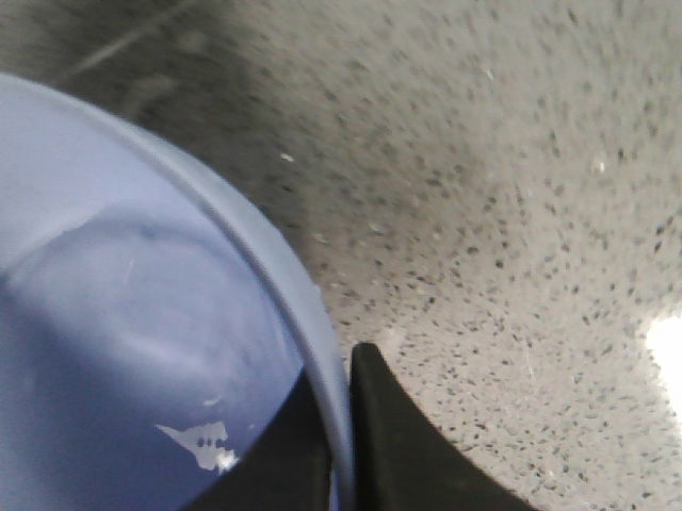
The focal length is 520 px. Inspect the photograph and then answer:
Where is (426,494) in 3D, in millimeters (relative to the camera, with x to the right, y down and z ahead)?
(10, 30, 63)

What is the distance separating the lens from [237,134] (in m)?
0.17

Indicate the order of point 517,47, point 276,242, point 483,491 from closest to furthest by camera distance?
point 483,491 → point 276,242 → point 517,47

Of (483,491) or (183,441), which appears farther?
(183,441)

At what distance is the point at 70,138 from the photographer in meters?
0.14

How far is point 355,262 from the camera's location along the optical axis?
167mm

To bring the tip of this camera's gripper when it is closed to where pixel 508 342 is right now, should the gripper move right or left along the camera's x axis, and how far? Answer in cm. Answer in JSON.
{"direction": "right", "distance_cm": 5.0}

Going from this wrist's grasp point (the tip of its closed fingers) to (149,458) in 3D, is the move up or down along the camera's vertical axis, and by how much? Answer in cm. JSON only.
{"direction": "down", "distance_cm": 3.2}

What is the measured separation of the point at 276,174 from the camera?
16.6 cm

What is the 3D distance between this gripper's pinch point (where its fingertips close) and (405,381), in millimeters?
58

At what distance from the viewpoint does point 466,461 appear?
0.236ft

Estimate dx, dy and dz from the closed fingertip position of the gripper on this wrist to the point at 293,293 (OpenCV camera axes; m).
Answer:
(-0.011, -0.022, -0.011)

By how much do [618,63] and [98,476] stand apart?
19.3cm

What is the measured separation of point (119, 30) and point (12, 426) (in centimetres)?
12.6

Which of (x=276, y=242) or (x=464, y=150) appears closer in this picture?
(x=276, y=242)

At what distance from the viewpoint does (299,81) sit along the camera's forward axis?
0.16 meters

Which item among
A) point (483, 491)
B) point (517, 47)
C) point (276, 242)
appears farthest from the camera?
point (517, 47)

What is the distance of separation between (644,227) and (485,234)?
44mm

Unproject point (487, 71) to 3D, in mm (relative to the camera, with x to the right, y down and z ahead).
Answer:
(41, -50, 153)

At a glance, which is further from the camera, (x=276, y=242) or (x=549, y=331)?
(x=549, y=331)

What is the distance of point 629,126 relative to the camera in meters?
0.15

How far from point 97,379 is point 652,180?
17.6cm

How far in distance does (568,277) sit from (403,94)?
0.07m

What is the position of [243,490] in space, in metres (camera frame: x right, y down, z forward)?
(-0.013, 0.031, 0.065)

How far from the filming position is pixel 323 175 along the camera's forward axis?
164mm

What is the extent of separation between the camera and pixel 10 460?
158 mm

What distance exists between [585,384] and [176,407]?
125mm
